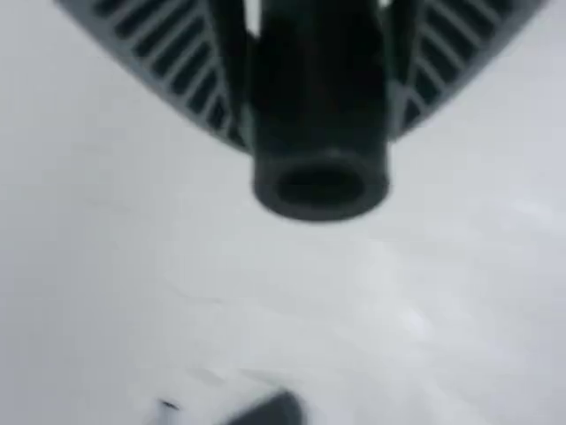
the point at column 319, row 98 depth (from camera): 8.0 centimeters
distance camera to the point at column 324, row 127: 7.9 centimeters
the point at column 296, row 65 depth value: 8.2 centimeters
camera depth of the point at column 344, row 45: 8.1 centimeters
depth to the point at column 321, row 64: 8.1 centimeters
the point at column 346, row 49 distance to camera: 8.1 centimeters
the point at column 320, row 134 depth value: 7.9 centimeters
